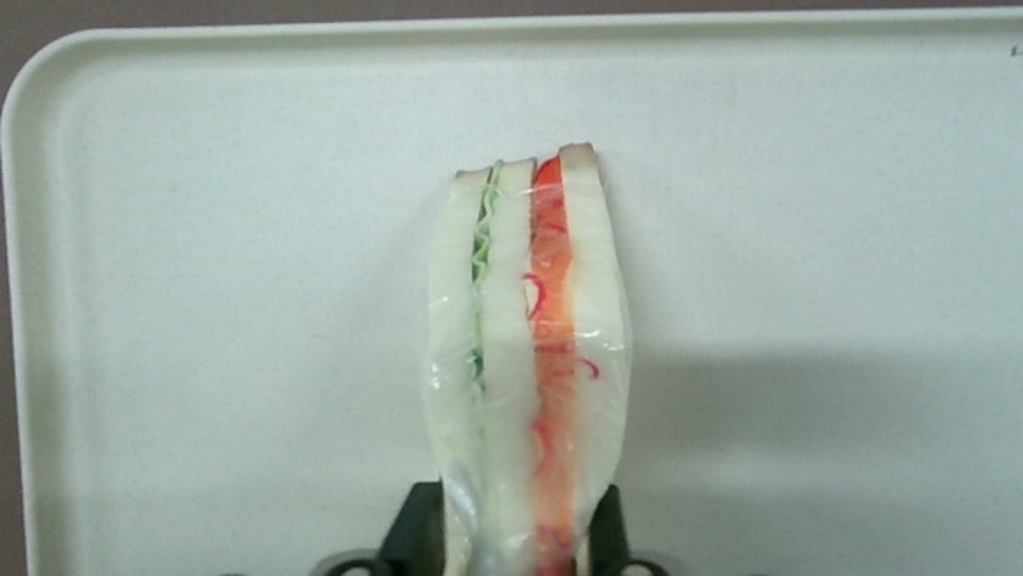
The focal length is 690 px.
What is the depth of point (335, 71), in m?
0.221
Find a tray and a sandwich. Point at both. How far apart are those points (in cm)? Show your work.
Tray: pixel (879, 221), depth ≈ 22.0 cm
Sandwich: pixel (527, 346), depth ≈ 15.1 cm
Difference across the image ≈ 11.5 cm
Depth difference = 22.0 - 15.1 = 6.9 cm
Distance = √(difference across the image² + depth difference²) = √(11.5² + 6.9²) = 13.4 cm
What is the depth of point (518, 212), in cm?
18.0
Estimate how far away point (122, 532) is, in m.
0.229
